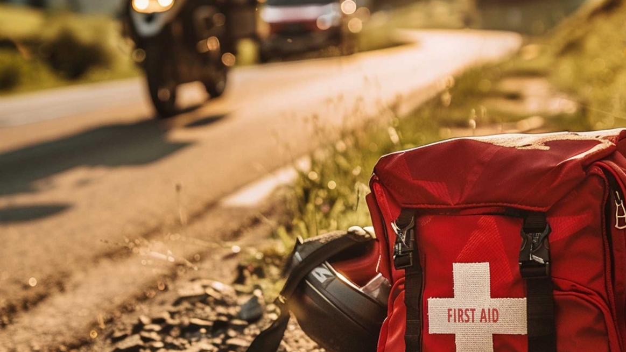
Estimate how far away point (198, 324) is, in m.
2.785
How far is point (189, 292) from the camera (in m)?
3.053
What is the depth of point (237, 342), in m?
2.627
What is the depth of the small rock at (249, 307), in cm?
284.4
